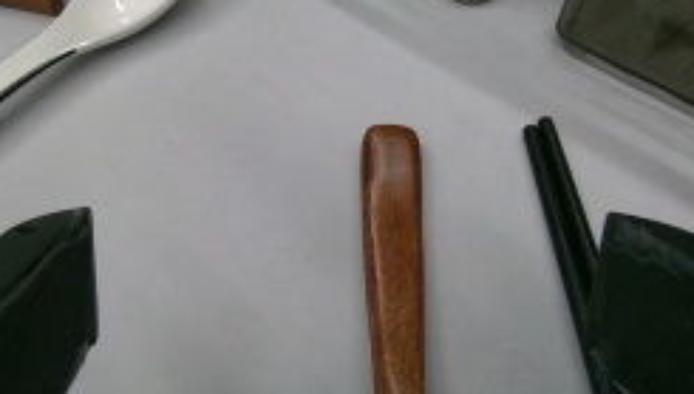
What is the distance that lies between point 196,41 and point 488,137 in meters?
0.10

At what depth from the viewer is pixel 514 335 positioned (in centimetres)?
14.1

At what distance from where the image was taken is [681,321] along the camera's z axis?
0.262ft

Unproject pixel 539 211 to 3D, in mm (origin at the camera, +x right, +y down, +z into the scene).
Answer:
(48, 4, 163)

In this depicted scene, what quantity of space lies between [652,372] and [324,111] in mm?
122

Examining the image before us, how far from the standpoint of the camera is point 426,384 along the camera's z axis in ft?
0.44

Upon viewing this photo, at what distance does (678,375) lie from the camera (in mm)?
80

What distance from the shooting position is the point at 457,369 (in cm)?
13.7

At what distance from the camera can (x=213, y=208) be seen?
0.16 meters

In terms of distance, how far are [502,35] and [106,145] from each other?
0.13 metres

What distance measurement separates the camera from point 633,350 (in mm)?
88

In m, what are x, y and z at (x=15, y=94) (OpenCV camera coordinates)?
(-0.110, -0.034, 0.193)

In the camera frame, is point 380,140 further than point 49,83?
No

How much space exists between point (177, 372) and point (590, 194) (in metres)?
0.11

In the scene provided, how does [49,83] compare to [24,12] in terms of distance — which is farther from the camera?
[24,12]

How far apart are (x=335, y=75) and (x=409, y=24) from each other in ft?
0.12

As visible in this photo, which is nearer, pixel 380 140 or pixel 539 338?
pixel 539 338

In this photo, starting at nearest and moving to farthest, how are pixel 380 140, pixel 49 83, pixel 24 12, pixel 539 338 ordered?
pixel 539 338
pixel 380 140
pixel 49 83
pixel 24 12

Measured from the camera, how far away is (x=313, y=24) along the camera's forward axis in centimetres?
21.3

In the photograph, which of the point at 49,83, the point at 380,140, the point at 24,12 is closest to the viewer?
the point at 380,140

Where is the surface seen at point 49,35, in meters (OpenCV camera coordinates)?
(-0.099, -0.054, 0.195)

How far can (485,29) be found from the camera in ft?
0.69

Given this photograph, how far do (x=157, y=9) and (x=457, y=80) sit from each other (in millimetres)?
102
